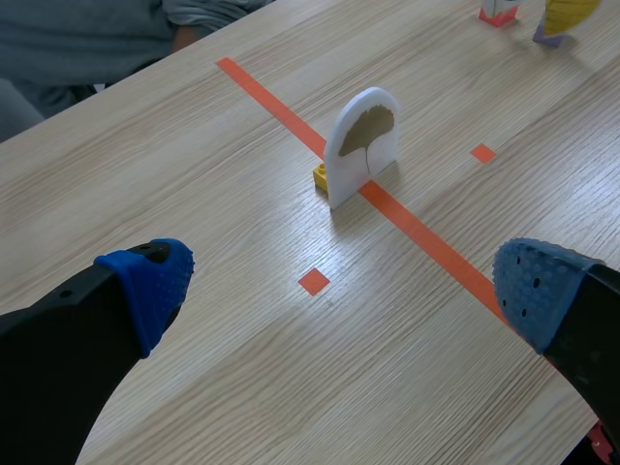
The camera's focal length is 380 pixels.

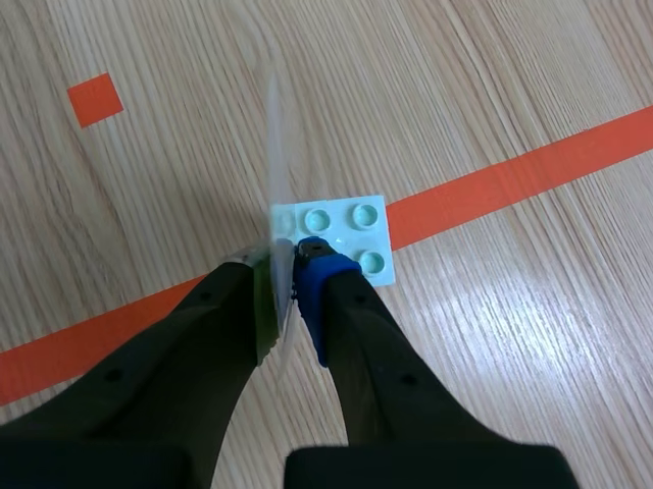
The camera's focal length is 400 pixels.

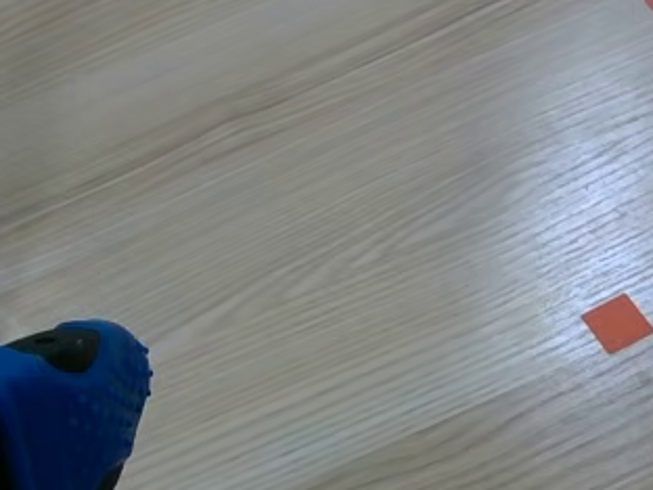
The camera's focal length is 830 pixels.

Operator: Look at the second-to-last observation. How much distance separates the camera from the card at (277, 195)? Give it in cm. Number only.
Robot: 17.5
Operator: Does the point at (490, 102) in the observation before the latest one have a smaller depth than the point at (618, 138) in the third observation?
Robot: yes
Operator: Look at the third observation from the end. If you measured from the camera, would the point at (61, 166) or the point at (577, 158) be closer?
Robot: point at (577, 158)
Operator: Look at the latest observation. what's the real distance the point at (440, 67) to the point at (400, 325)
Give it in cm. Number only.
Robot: 12.9
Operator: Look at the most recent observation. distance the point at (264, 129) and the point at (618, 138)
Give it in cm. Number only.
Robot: 16.0
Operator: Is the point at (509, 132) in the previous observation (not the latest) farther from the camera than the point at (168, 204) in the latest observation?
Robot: no
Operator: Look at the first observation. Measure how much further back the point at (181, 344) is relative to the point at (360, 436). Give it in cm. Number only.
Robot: 4.5
